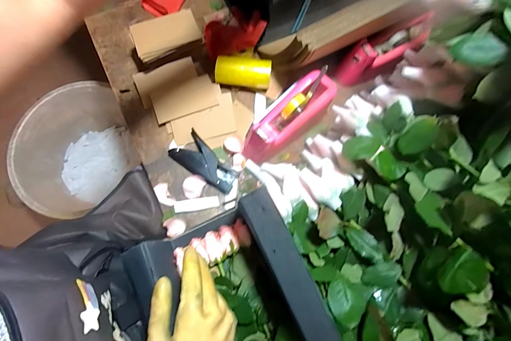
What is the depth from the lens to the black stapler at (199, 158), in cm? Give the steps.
Edge pixels: (177, 147), (227, 195)
Real size parallel to the image plane ~ 14.4 cm
Size in pixels = sqrt((227 - 177)**2 + (195 - 147)**2) = 69 px
Focal length ~ 270 px
Distance = focal length * real size / size in pixels = 270 * 14.4 / 69 = 56.3 cm
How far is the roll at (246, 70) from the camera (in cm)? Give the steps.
Edge pixels: (214, 67), (270, 75)
Real size parallel to the image plane ~ 12.6 cm
Size in pixels = sqrt((270 - 214)**2 + (75 - 67)**2) = 57 px
Distance = focal length * real size / size in pixels = 270 * 12.6 / 57 = 59.7 cm
